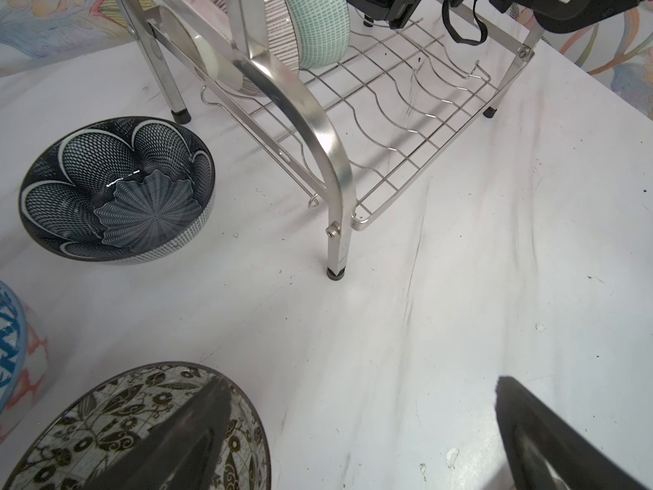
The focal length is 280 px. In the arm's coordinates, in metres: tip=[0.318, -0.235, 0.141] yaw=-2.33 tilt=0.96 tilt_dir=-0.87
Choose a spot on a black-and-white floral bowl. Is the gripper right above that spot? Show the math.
Black-and-white floral bowl: at (116, 194)
Going straight down, the gripper lands at: (335, 395)
Error right in the image ≈ -0.187 m
Error up in the image ≈ 0.138 m
Image right, in the arm's axes = (cos(yaw), sin(yaw)) = (cos(-2.33), sin(-2.33)) = (-0.688, -0.725)
Image up, in the arm's axes = (-sin(yaw), cos(yaw)) = (0.725, -0.688)
Move = error right * image right + error up * image up = -0.187 * (-0.688, -0.725) + 0.138 * (0.725, -0.688) = (0.229, 0.041) m
Goal = tip + move = (0.318, -0.235) + (0.229, 0.041) = (0.547, -0.194) m
Length of the move = sqrt(0.229^2 + 0.041^2) = 0.233 m
Lined up (within 0.02 m)? 0.233 >= 0.02, so no
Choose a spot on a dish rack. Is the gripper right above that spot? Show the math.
Dish rack: at (401, 99)
Going straight down, the gripper lands at: (335, 395)
Error right in the image ≈ 0.076 m
Error up in the image ≈ 0.325 m
Image right, in the arm's axes = (cos(yaw), sin(yaw)) = (cos(-2.33), sin(-2.33)) = (-0.688, -0.725)
Image up, in the arm's axes = (-sin(yaw), cos(yaw)) = (0.725, -0.688)
Move = error right * image right + error up * image up = 0.076 * (-0.688, -0.725) + 0.325 * (0.725, -0.688) = (0.183, -0.279) m
Goal = tip + move = (0.318, -0.235) + (0.183, -0.279) = (0.501, -0.514) m
Length of the move = sqrt(0.183^2 + (-0.279)^2) = 0.334 m
Lined up (within 0.02 m)? 0.334 >= 0.02, so no
